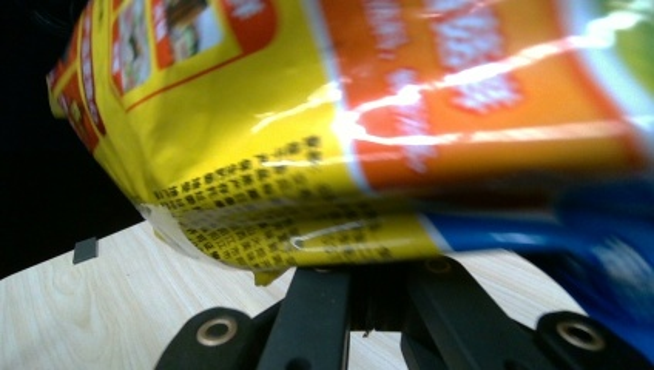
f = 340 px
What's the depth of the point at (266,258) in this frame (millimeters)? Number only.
69

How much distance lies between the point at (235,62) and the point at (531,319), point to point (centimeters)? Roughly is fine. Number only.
26

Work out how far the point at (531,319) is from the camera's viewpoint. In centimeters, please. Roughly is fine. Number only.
23

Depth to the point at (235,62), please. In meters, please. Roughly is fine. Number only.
0.05

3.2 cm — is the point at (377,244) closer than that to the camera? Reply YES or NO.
NO

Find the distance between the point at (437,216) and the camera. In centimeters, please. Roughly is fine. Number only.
6

